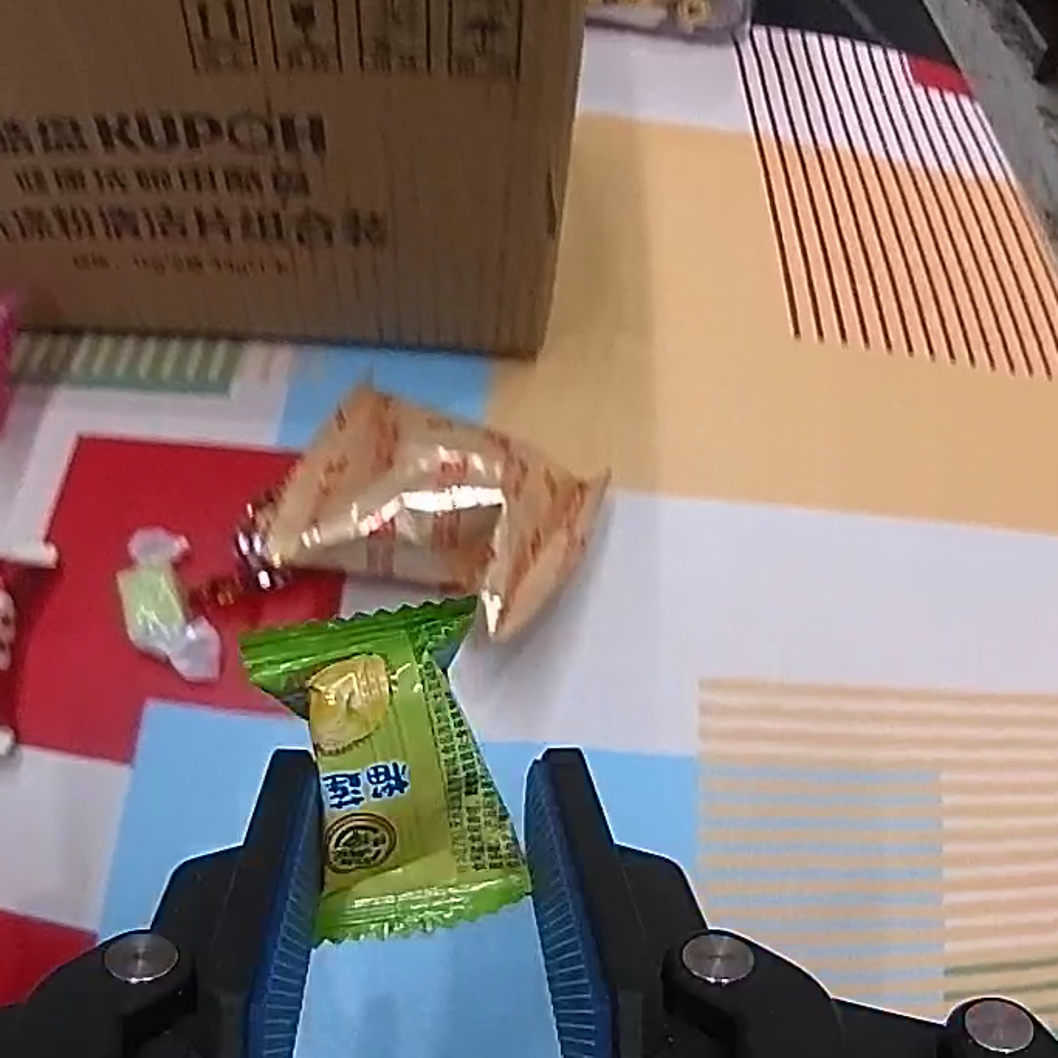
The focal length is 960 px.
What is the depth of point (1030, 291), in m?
0.328
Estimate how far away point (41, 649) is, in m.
0.260
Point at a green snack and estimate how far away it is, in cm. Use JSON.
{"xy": [423, 848], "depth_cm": 11.0}
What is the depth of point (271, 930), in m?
0.081
